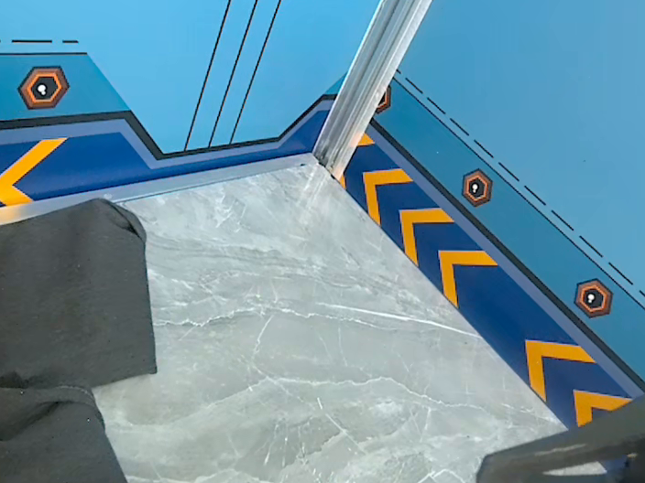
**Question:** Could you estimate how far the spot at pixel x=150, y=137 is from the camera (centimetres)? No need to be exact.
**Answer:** The spot at pixel x=150, y=137 sits about 71 centimetres away.

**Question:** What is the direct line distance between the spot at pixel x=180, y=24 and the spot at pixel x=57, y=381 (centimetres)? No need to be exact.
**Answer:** Roughly 35 centimetres in a straight line.

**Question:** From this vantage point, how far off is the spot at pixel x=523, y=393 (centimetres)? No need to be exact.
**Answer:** About 73 centimetres from the camera.

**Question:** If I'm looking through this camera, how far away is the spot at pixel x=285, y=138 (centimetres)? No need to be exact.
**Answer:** Its depth is about 89 centimetres.

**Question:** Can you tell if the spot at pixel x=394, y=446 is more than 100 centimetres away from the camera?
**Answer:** Nope

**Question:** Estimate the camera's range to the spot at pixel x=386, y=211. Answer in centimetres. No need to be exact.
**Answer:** Maybe 93 centimetres.

